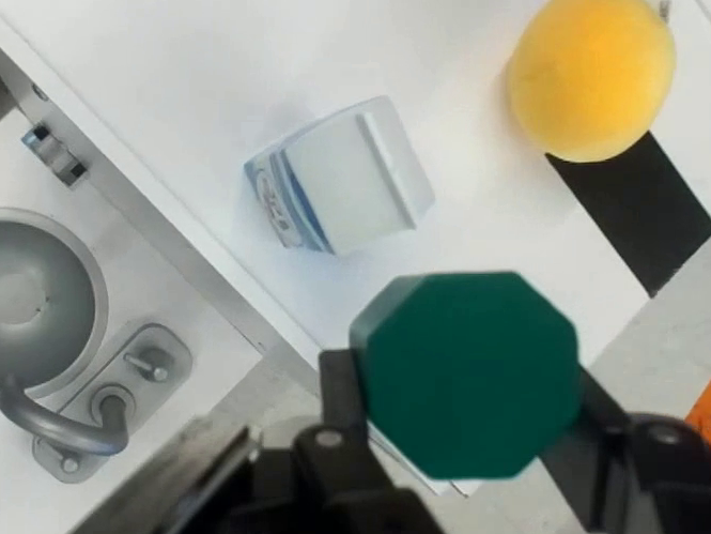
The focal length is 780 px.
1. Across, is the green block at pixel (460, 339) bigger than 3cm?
yes
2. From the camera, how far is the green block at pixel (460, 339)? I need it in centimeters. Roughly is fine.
15
